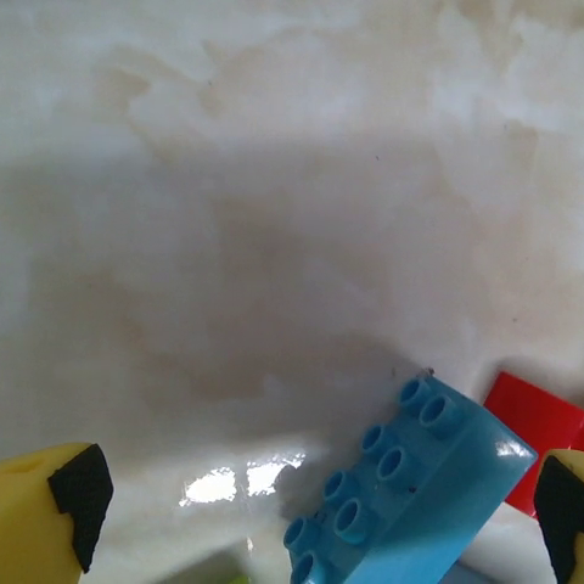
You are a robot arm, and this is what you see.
[request] Going sideways, which direction moves the gripper away from the red lego at 556,426: right or left?
A: right
B: left
[reply] B
[request] Assess: does a 2 inches forward motion of the gripper leave the fingertips short of the red lego at 556,426?
A: No
B: Yes
[reply] A
[request] Determine whether the tilted blue lego at 410,499 must move left or right to become horizontally centred in the image.
A: right
B: left
[reply] B
